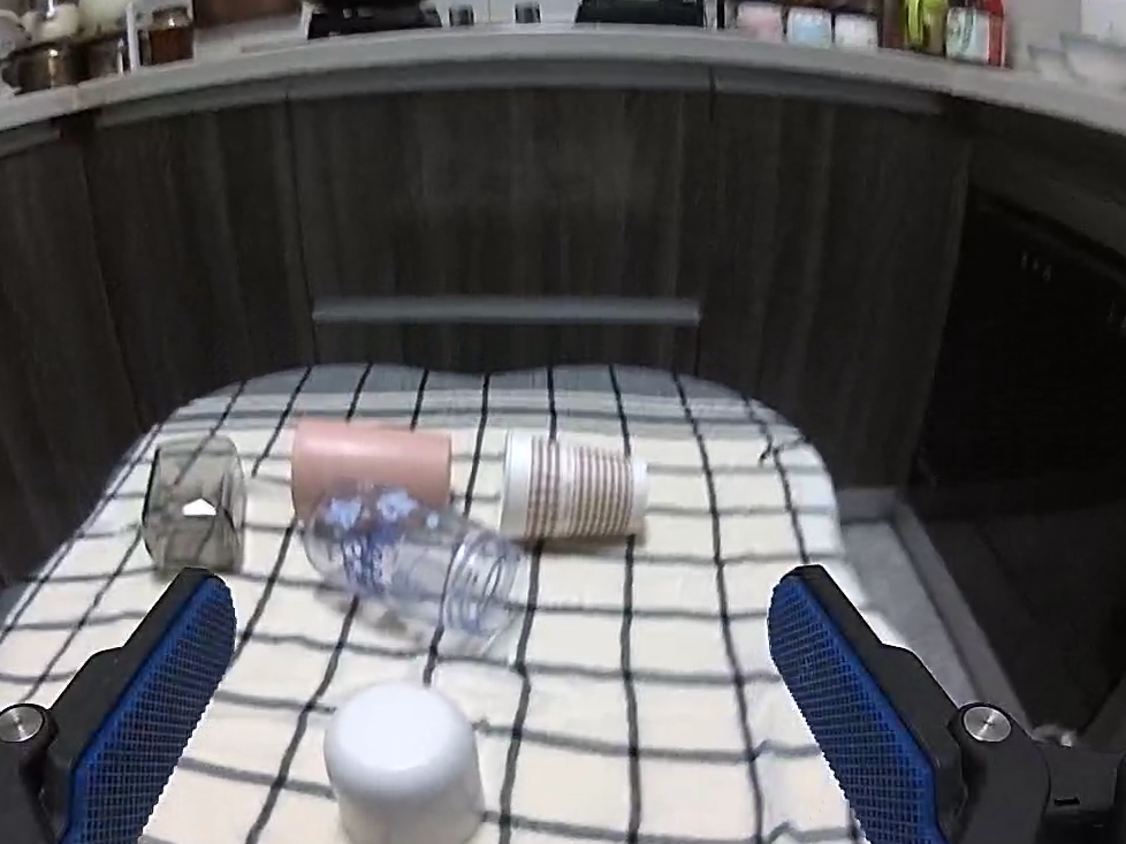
Suppose the image were accidentally flipped horizontally. Would the brown-checked paper cup located at 570,489 then show up to the right or left of the pink cup located at 333,453?
A: right B: left
Answer:
B
If the pink cup located at 333,453 were pulled directly toward the brown-checked paper cup located at 570,489, would it move to the left or right in the image?
A: left B: right
Answer:
B
